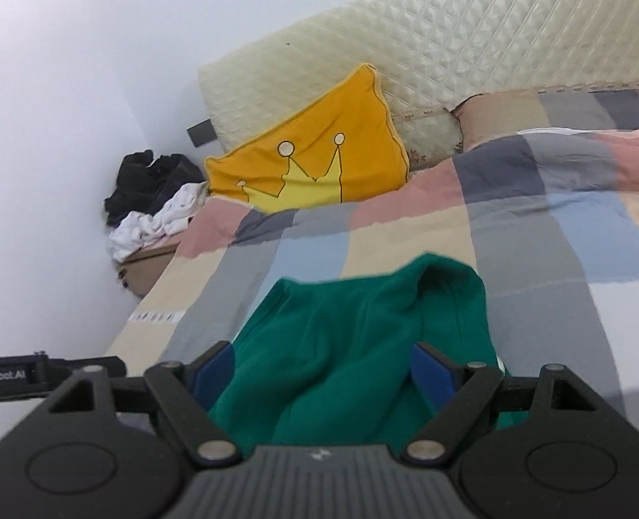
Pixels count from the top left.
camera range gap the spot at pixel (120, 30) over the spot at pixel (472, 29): 32.3 cm
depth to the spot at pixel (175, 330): 66.2 cm
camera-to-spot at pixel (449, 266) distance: 40.5 cm
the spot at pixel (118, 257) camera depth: 111.3 cm
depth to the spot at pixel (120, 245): 109.3 cm
